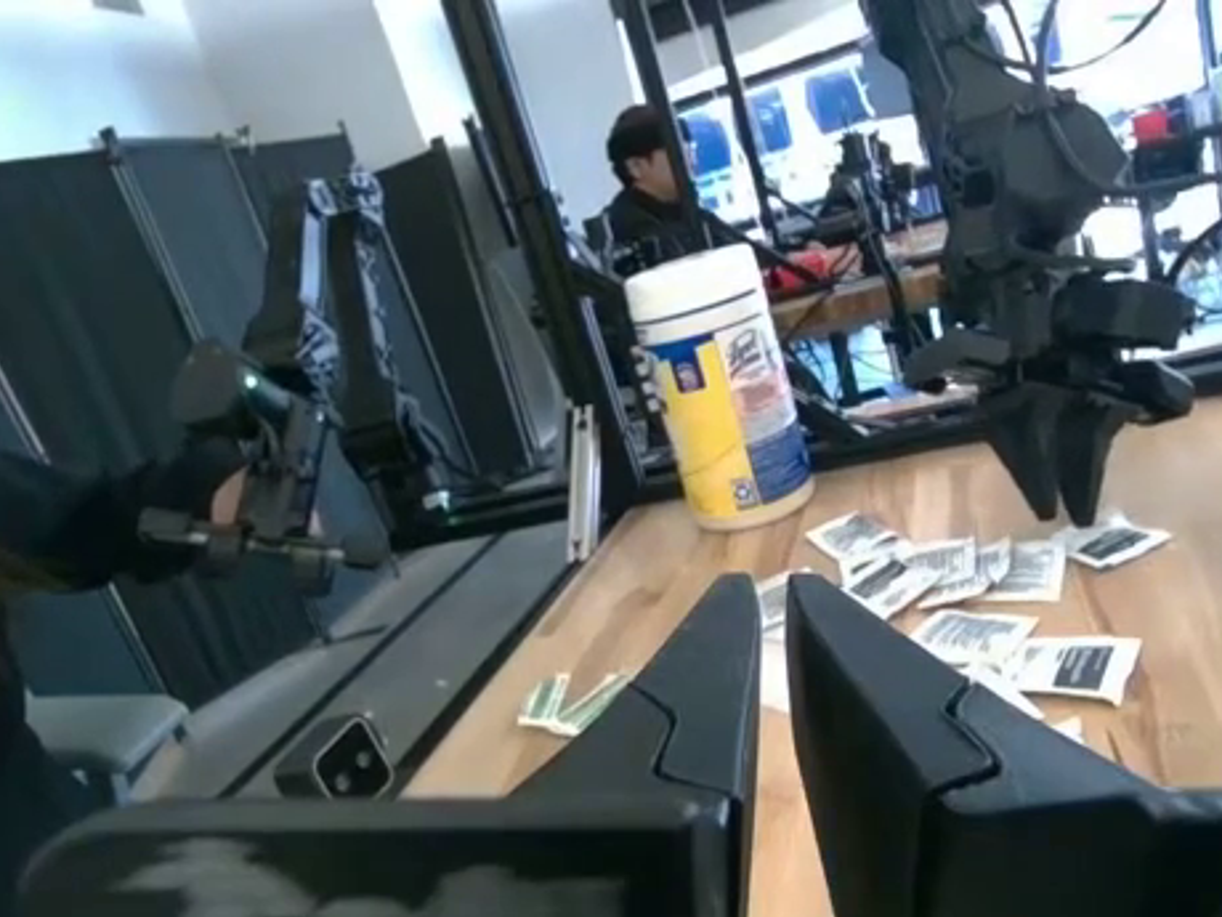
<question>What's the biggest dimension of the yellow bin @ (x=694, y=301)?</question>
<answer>Roughly 8.4 in.</answer>
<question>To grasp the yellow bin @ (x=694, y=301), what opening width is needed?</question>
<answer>Roughly 3.9 in.</answer>
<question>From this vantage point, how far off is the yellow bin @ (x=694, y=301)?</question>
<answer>Roughly 25.6 in.</answer>
